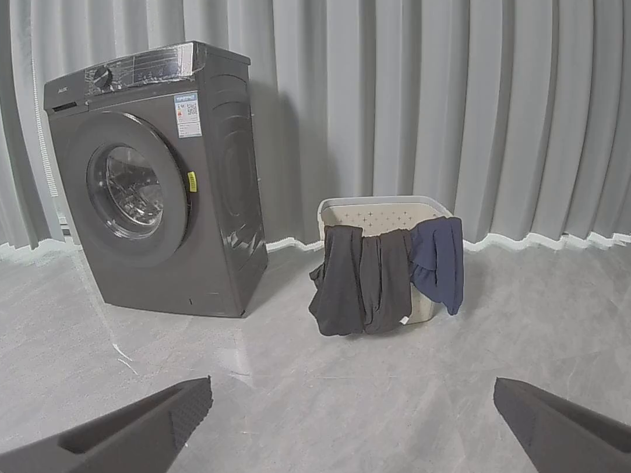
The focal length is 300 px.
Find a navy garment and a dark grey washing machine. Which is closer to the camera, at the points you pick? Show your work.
Navy garment: pixel (436, 240), depth ≈ 76.4 cm
Dark grey washing machine: pixel (153, 132), depth ≈ 66.2 cm
Compare the depths: 66.2 < 76.4
Answer: dark grey washing machine
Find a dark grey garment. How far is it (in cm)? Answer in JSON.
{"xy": [363, 278], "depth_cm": 77.1}
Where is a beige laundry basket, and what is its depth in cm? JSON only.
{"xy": [370, 212], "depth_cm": 101.3}
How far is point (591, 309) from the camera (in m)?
0.928
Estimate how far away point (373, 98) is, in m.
1.189
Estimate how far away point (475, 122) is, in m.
1.206
